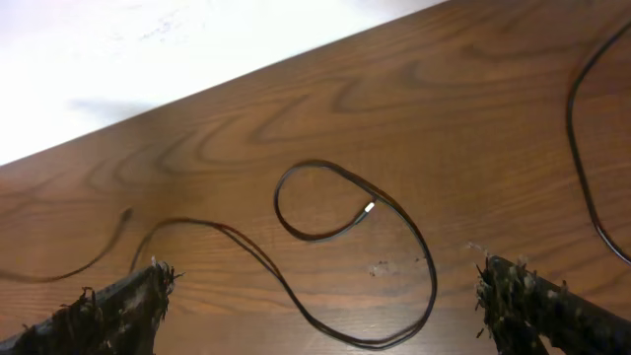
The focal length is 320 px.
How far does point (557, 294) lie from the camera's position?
0.07 metres

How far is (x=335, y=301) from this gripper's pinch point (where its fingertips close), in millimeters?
324

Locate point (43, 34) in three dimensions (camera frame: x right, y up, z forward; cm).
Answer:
(-31.2, 16.5, 36.9)

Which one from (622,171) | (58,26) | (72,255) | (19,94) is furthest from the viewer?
(72,255)

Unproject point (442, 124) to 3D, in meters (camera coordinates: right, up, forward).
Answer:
(0.152, 0.060, 0.373)

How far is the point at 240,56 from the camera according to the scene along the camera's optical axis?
17.93 inches

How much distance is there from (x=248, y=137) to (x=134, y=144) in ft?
0.83

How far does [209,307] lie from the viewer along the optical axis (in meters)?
0.47

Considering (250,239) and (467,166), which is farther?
(250,239)

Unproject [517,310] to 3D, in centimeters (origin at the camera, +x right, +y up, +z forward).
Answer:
(5.1, -3.3, 7.8)

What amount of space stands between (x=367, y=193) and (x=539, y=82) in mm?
222

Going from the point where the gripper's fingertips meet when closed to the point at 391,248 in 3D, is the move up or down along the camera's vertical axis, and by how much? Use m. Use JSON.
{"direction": "down", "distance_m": 0.050}

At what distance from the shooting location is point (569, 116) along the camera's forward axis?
1.059 ft

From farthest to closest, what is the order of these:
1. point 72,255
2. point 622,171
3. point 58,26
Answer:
point 72,255
point 58,26
point 622,171

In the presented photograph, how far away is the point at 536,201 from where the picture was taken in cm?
32.5

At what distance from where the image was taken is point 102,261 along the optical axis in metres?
0.58

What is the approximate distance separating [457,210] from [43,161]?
837 millimetres

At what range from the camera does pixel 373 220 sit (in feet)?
1.28

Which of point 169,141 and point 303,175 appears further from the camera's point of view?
point 169,141

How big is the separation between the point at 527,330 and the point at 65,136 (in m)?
0.81

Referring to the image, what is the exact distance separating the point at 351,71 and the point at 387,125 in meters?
0.09

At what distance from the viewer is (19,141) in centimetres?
65.2

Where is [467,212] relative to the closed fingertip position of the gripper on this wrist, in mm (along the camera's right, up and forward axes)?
(170, -5, 254)

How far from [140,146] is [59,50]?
0.21m

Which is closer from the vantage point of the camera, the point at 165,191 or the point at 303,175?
the point at 303,175

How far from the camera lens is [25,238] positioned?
27.25 inches

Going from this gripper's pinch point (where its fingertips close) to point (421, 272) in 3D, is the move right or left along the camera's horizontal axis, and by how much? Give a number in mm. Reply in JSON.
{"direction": "right", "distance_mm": 123}
